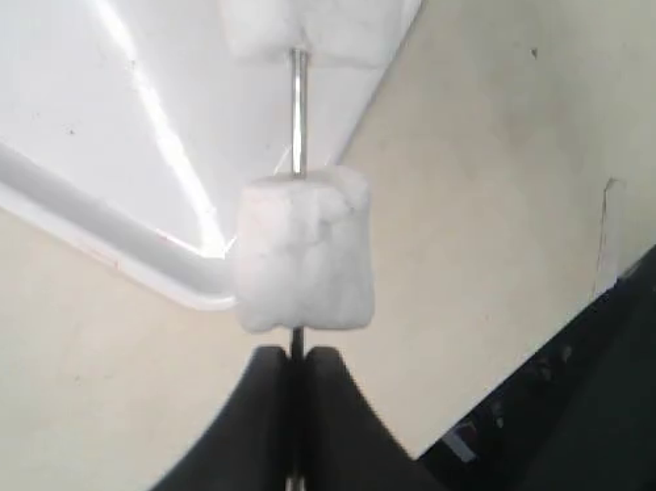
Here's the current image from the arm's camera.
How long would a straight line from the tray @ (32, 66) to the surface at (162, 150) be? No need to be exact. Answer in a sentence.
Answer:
The 3D distance between the tray @ (32, 66) and the surface at (162, 150) comes to 0.05 m.
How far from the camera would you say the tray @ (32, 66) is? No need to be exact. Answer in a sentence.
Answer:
From the lens, the tray @ (32, 66) is about 0.22 m away.
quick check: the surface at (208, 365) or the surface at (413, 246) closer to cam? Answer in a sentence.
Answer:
Depth-wise, of the surface at (208, 365) and the surface at (413, 246), the nearer is the surface at (208, 365).
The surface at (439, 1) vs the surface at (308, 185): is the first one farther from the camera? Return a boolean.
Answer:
true
